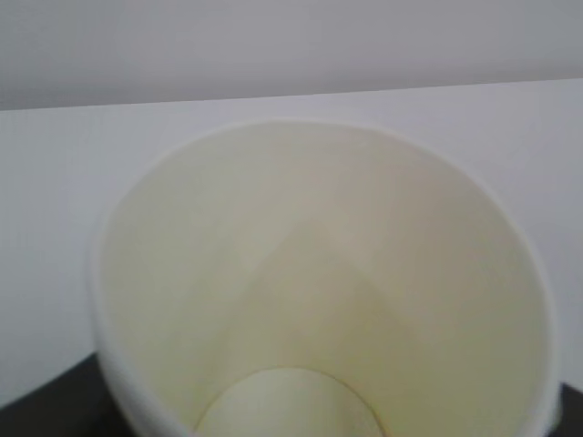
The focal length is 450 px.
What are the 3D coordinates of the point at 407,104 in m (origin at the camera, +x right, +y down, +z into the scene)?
(0.083, -0.071, 0.322)

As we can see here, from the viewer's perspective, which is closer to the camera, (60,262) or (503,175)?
(60,262)

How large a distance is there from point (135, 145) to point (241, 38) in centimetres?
11.8

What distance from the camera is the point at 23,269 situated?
0.173 metres

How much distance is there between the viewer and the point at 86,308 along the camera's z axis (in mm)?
161

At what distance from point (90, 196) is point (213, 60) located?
15.3cm

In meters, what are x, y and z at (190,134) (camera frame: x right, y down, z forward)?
(-0.059, -0.041, 0.265)

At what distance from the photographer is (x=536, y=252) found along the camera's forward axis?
202mm

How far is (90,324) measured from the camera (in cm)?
15.6

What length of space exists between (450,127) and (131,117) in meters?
0.204

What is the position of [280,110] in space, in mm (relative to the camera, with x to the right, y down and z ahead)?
(-8, -62, 299)

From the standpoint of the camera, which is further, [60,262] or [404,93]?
[404,93]

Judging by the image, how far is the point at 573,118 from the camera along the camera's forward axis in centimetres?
32.1

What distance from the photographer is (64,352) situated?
14.7 cm

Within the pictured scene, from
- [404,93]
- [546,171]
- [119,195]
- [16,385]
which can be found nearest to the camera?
[16,385]

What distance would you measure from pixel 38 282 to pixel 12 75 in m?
0.191

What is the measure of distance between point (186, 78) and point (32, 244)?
0.180 metres

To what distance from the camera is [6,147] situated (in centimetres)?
23.9

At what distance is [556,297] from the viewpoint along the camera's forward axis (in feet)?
0.593

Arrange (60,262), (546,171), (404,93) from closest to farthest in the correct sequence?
(60,262), (546,171), (404,93)

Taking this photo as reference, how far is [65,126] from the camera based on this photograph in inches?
10.31

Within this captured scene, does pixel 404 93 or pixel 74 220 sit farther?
pixel 404 93

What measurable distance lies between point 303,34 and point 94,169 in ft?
0.589
